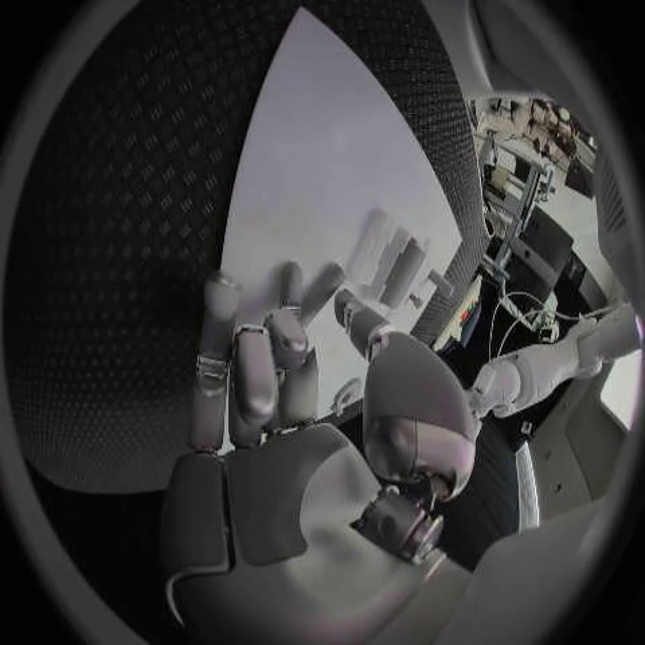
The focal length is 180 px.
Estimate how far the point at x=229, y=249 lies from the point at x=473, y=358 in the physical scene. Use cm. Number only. 255.3
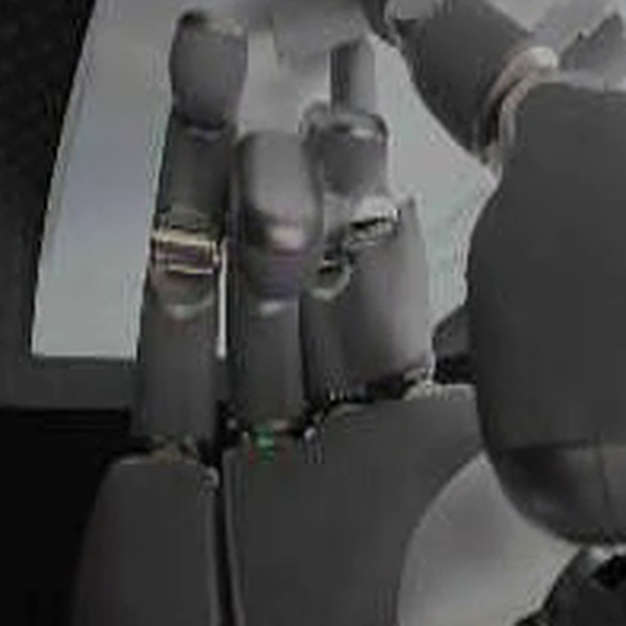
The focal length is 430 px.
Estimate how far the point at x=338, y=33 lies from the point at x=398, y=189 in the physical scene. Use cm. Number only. 10.1
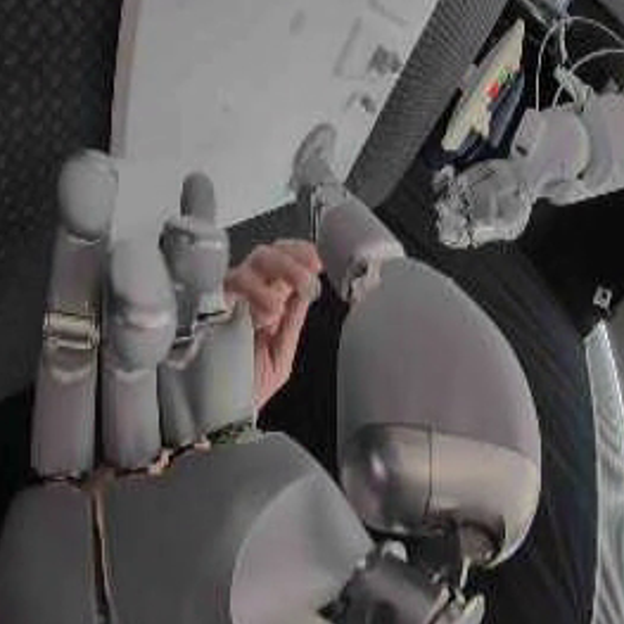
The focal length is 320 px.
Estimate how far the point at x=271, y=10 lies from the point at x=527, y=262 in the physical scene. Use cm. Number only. 279.5
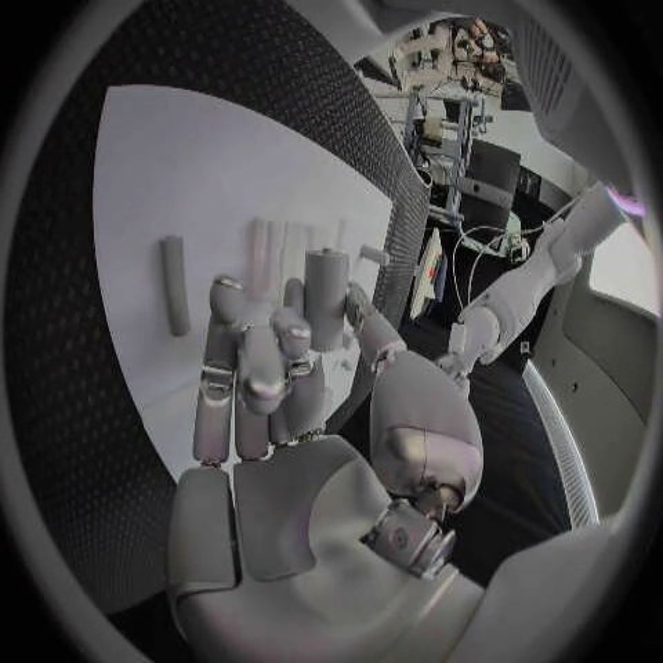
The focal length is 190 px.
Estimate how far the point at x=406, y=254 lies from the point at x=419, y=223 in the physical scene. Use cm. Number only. 10.7
